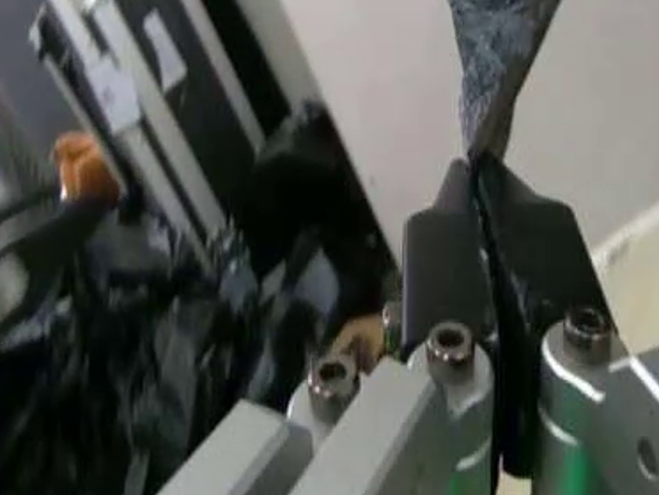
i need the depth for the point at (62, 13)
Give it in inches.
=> 43.3
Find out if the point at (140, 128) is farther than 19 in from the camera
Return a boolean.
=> true
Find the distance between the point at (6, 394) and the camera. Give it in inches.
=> 37.9
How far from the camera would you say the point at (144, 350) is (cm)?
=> 109.4
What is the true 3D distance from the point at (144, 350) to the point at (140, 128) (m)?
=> 0.321
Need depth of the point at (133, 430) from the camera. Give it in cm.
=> 101.4
